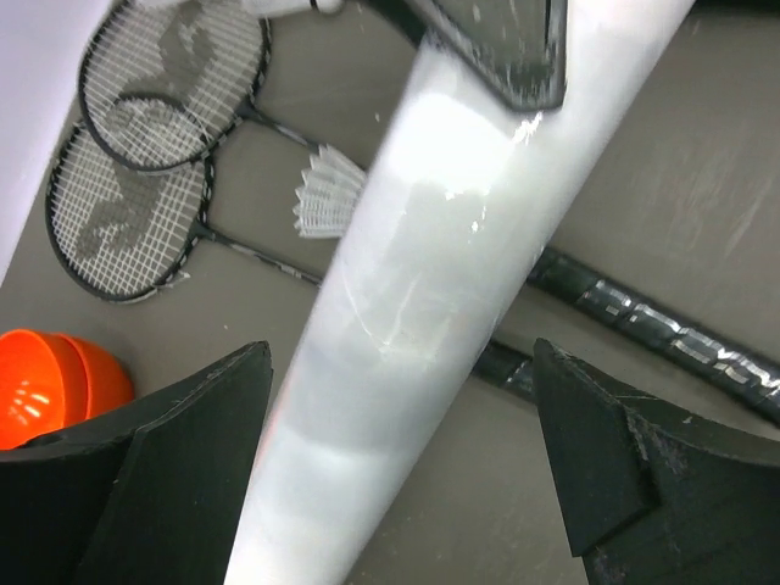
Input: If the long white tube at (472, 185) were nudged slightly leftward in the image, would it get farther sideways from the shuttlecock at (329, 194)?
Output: no
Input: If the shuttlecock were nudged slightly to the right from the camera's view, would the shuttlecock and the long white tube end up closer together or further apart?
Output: closer together
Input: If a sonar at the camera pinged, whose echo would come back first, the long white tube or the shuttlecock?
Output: the long white tube
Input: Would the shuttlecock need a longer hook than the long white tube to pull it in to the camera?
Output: yes
